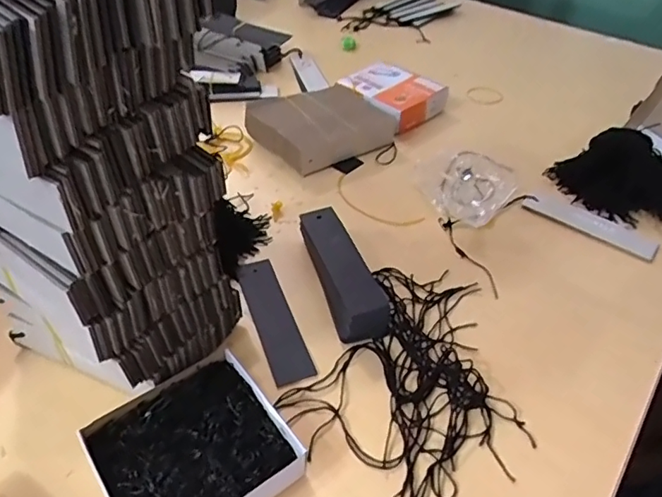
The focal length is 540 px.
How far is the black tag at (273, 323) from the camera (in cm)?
43.1
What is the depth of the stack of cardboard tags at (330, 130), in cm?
61.9
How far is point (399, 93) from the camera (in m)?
0.669
